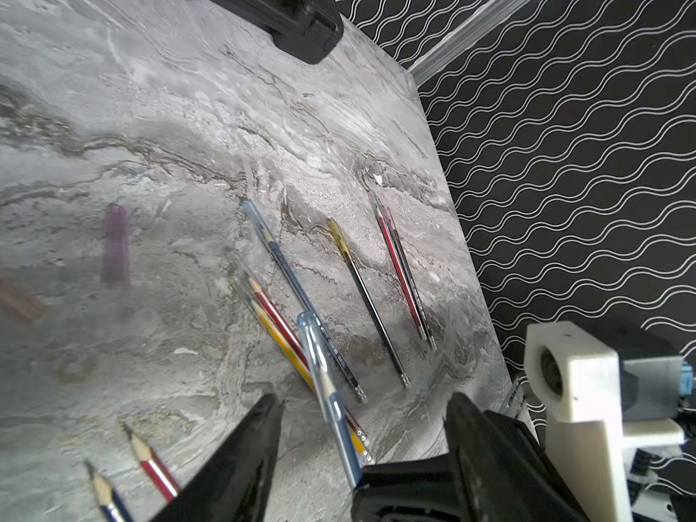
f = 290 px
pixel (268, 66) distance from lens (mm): 326
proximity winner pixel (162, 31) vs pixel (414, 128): pixel (162, 31)
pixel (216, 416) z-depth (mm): 199
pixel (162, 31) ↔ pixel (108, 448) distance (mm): 282
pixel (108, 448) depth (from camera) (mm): 160
